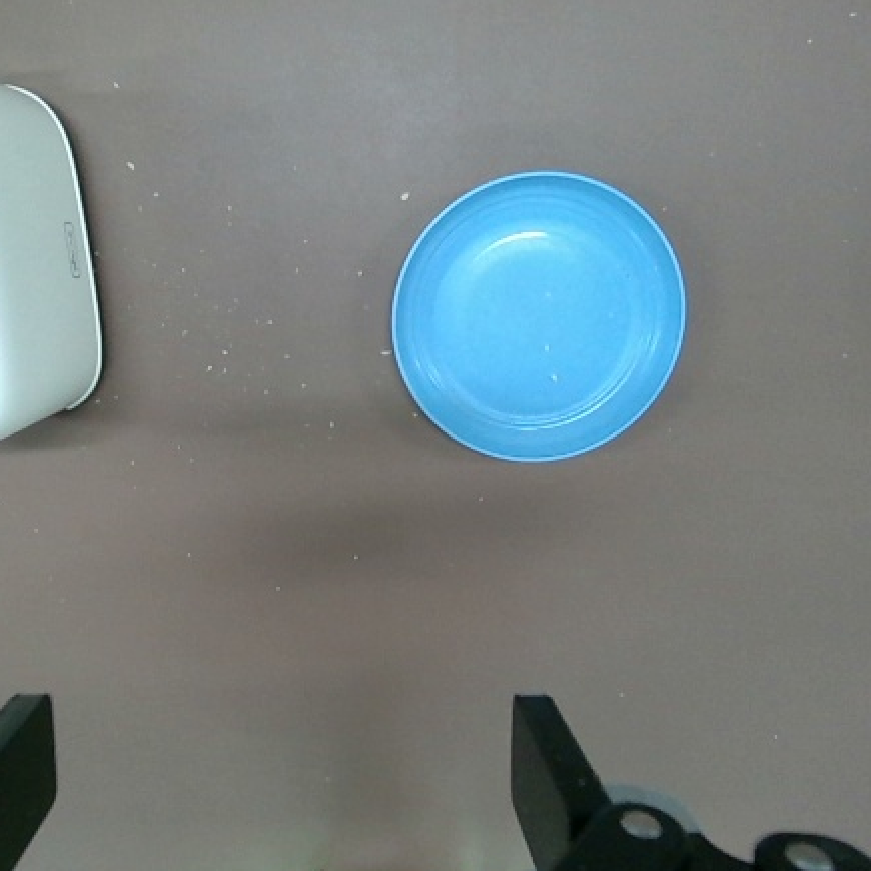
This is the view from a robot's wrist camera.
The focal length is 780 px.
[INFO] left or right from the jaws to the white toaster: Left.
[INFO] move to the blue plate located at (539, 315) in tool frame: 0.154 m to the right, then 0.100 m up, then 0.395 m forward.
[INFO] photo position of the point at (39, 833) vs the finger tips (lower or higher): Lower.
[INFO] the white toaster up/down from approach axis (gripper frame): 0.146 m up.
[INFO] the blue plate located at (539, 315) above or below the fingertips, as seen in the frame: Above.
